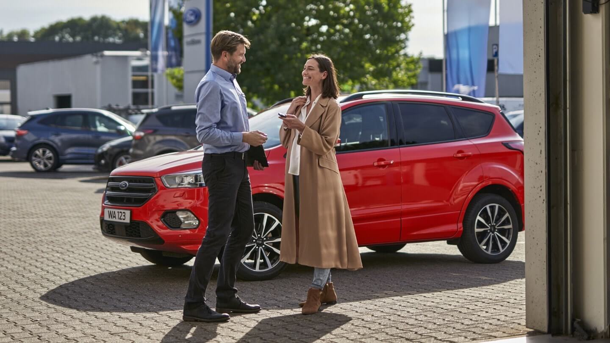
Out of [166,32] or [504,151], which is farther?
[166,32]

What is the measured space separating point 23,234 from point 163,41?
25.8 meters

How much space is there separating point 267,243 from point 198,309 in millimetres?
1752

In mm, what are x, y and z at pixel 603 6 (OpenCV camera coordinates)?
(1764, -974, 4902)

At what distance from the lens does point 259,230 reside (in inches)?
285

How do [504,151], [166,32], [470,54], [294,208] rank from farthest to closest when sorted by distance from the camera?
[166,32]
[470,54]
[504,151]
[294,208]

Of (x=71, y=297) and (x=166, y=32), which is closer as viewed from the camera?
(x=71, y=297)

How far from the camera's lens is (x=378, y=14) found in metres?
34.5

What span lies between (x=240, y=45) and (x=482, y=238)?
154 inches

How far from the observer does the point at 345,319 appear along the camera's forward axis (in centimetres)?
572

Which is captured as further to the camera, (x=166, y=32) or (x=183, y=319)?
(x=166, y=32)

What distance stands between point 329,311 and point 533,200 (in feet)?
5.58

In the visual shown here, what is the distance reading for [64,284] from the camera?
23.8 feet

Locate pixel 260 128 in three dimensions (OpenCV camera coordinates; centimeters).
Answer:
(-43, -41, 800)

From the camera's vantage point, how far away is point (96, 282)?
7348 mm

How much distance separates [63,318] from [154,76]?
4305cm

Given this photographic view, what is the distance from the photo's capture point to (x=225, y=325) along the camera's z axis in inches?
217

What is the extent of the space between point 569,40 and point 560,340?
1.83 meters

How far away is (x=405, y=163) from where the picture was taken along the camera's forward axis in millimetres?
7871

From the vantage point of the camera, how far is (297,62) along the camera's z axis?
32938 millimetres

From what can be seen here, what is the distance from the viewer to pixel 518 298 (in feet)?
21.4

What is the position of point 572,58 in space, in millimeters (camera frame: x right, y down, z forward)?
(1655, -701, 5125)

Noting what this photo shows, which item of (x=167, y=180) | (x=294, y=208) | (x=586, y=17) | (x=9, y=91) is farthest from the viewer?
(x=9, y=91)
